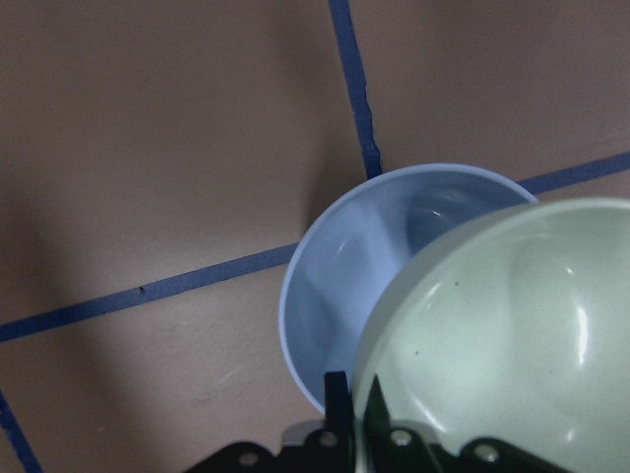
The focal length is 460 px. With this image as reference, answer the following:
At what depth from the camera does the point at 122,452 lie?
271mm

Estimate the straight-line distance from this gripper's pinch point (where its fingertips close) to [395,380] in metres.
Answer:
0.033

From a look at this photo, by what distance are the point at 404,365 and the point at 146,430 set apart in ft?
0.555

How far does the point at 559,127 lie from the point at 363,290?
13.4cm

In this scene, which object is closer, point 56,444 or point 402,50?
point 402,50

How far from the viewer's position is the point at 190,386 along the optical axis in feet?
0.862

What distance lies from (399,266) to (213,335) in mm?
110

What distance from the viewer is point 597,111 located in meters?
0.240

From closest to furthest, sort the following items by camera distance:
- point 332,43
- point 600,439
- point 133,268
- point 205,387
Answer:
point 600,439 → point 332,43 → point 133,268 → point 205,387

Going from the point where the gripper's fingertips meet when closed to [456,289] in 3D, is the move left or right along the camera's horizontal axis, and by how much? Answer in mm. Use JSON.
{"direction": "right", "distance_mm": 43}

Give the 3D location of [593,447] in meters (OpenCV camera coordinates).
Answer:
(0.110, 0.084, 0.181)

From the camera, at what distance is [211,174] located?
23.2cm

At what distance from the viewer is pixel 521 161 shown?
0.243m

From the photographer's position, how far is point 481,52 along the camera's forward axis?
0.227 m

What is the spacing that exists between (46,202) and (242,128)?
0.345 ft

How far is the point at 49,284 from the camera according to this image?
0.240 metres

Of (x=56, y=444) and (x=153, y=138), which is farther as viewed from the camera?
(x=56, y=444)

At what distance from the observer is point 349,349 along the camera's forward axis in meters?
0.242

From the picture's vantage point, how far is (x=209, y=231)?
0.787 feet

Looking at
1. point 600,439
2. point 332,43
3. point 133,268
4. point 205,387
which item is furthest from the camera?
point 205,387

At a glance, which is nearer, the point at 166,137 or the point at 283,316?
the point at 283,316

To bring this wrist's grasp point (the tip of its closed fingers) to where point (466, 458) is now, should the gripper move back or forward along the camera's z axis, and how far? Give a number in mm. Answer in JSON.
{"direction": "back", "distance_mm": 55}

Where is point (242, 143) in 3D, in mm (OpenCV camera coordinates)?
(-37, -47, 229)

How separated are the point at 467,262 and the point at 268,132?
116mm

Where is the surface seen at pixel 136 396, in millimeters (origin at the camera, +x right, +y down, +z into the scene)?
(-103, 91, 262)

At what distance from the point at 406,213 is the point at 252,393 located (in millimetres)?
136

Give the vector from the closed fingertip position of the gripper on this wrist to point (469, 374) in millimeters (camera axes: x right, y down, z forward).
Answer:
(53, 1, 35)
